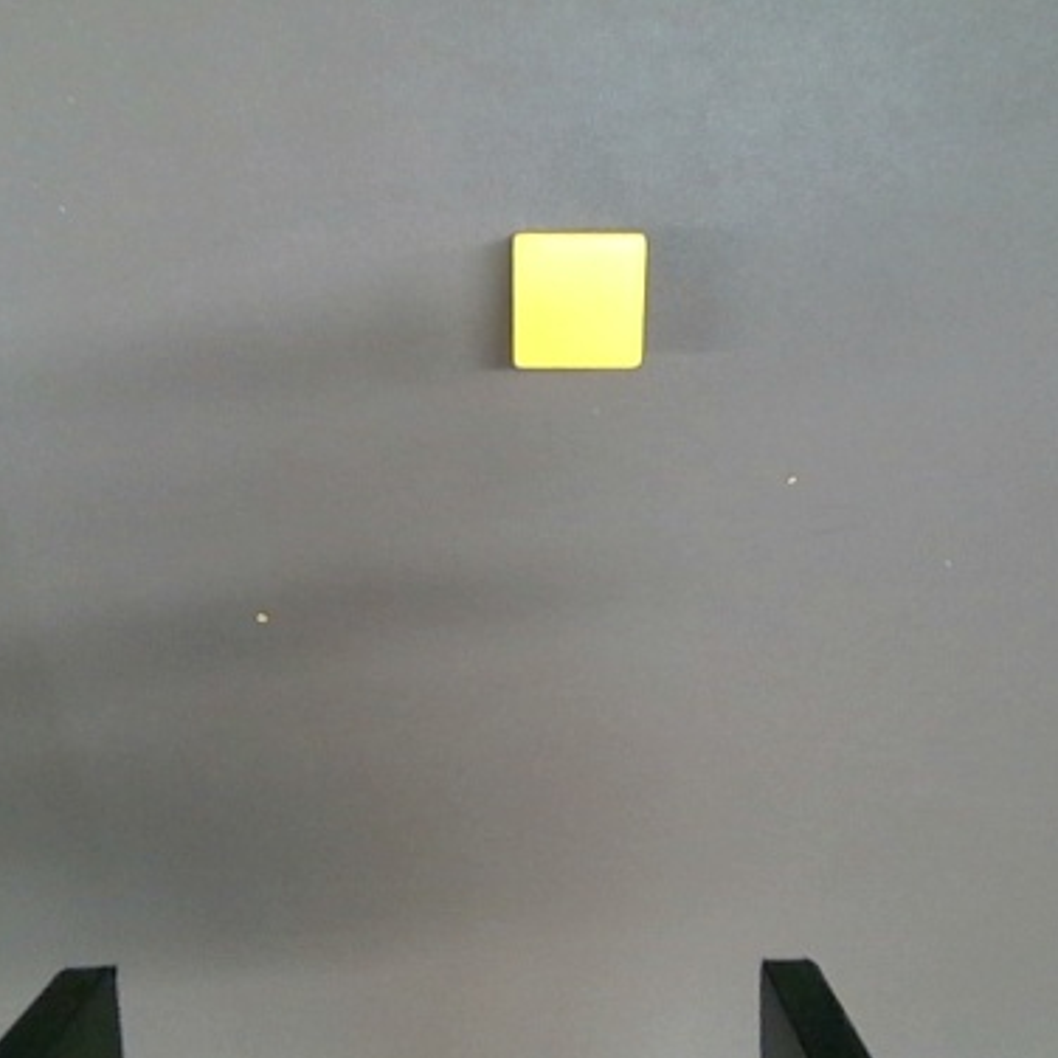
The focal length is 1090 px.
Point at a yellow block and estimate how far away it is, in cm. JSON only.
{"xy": [578, 279], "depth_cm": 40.4}
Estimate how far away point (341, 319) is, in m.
0.459
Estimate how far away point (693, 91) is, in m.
0.427
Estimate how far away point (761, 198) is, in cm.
43.9
